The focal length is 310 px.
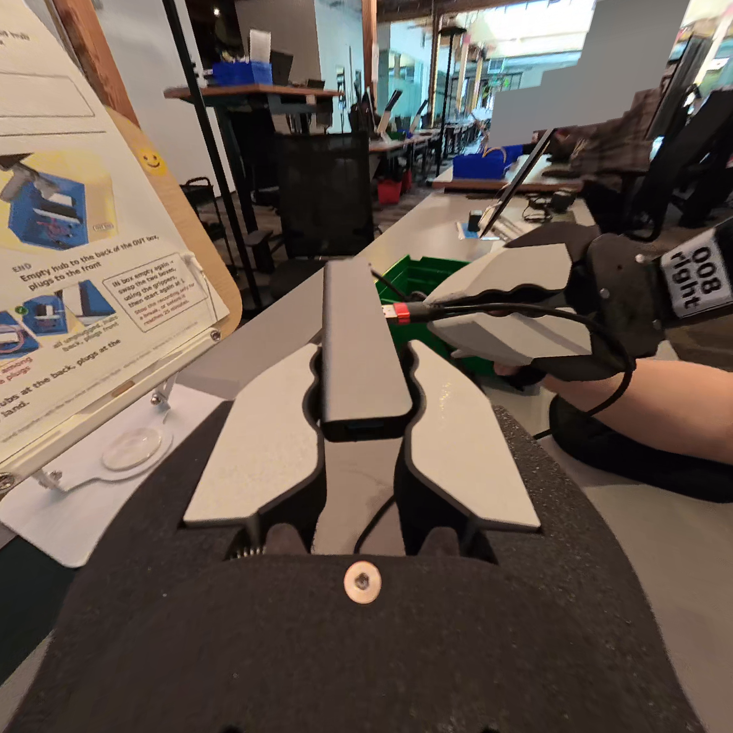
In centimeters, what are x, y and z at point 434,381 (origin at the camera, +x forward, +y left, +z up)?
(10.2, -2.3, -0.5)

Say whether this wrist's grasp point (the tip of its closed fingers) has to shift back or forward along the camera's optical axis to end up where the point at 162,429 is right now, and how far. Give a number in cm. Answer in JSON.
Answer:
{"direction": "forward", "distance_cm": 26.3}

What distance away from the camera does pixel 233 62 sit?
176.7cm

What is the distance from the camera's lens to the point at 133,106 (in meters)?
3.70

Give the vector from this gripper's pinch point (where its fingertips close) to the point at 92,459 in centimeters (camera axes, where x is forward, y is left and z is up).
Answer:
(22.7, 33.0, -12.1)

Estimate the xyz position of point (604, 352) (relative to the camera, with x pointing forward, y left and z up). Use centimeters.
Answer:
(16.9, -13.1, 0.8)

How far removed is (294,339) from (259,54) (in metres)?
2.18

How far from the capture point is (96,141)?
269mm

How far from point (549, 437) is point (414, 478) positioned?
0.40 m

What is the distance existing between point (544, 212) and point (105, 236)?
1.57m

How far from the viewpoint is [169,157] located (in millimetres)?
4152

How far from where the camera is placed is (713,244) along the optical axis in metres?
0.16

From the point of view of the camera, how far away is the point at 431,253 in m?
1.01

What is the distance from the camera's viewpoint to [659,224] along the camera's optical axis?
5.528 feet

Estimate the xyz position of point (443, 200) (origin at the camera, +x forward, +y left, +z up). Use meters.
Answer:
(1.608, -0.402, 0.867)

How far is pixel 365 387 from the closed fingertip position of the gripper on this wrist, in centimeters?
4.7

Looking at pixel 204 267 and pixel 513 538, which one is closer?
pixel 513 538

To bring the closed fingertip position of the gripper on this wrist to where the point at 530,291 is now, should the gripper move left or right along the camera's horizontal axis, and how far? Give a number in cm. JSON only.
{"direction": "right", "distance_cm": 9.0}

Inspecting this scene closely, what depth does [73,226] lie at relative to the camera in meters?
0.25

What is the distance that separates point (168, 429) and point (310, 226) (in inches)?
56.10

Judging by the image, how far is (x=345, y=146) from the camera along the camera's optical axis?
56.71 inches

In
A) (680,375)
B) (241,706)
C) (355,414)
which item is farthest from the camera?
(680,375)

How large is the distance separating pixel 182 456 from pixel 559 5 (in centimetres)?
723.8

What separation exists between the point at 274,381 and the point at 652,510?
41.4 centimetres

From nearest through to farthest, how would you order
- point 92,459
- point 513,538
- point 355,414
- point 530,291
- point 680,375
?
1. point 513,538
2. point 355,414
3. point 530,291
4. point 680,375
5. point 92,459

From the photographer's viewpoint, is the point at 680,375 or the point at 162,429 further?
the point at 162,429

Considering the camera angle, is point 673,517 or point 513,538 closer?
point 513,538
